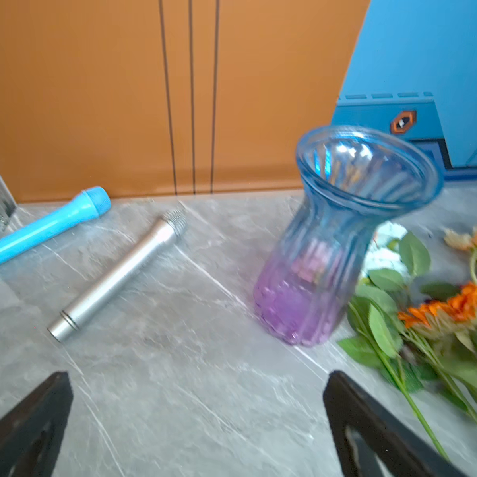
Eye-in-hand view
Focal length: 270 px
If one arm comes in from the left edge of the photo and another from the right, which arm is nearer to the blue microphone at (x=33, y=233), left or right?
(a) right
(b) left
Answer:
b
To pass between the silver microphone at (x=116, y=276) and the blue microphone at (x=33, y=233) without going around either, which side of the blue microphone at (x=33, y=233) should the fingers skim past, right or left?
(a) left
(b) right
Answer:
b
